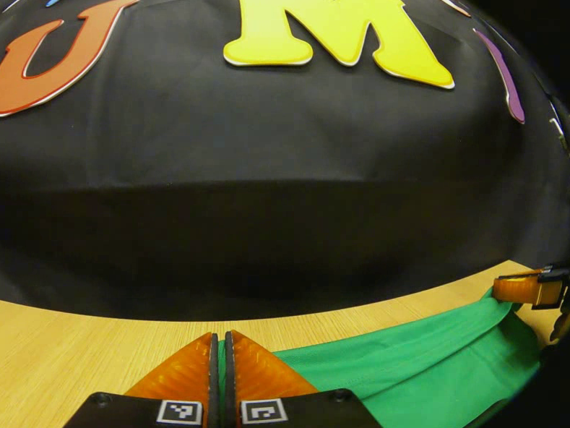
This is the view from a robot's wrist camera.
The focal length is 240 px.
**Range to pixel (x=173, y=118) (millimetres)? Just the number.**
209

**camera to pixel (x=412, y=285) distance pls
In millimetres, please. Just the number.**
319

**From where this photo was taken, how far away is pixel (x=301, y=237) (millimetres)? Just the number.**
262

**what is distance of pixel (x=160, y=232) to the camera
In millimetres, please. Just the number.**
227

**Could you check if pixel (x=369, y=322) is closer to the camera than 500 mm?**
yes

